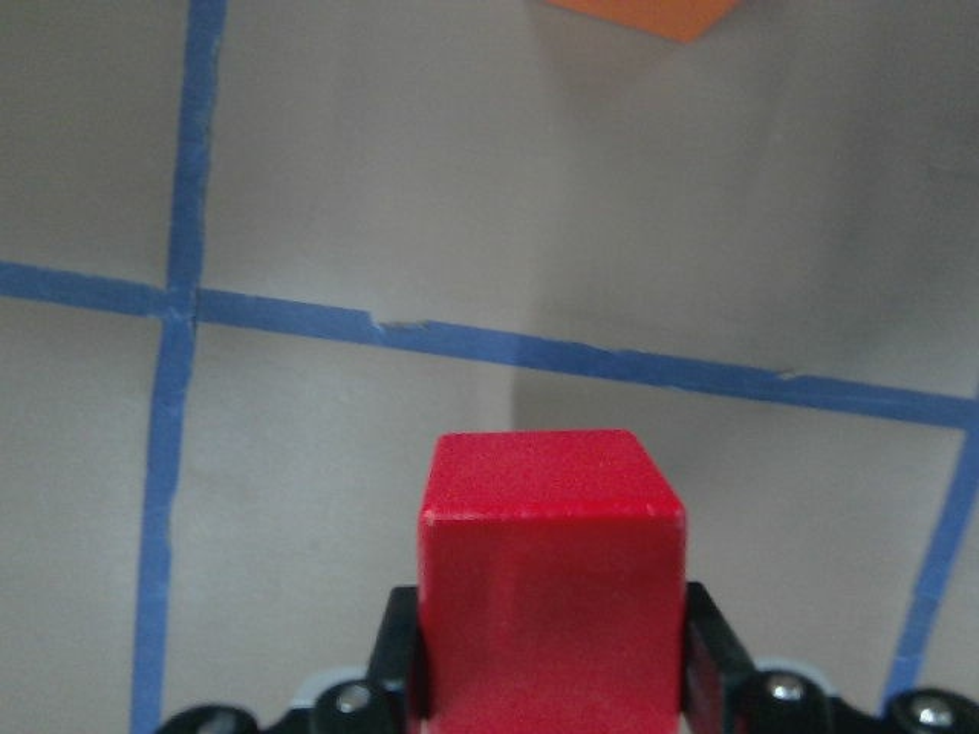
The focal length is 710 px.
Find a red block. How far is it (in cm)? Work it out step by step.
Location: (552, 534)
Endpoints: (419, 582), (684, 582)
Apparent span = 684 - 419 = 265 px
Physical span ≈ 4.9 cm
Depth = focal length × physical span / apparent span = 710 × 4.9 / 265 = 13.1 cm
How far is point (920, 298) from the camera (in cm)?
20.9
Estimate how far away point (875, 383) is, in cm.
21.4
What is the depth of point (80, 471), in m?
0.21
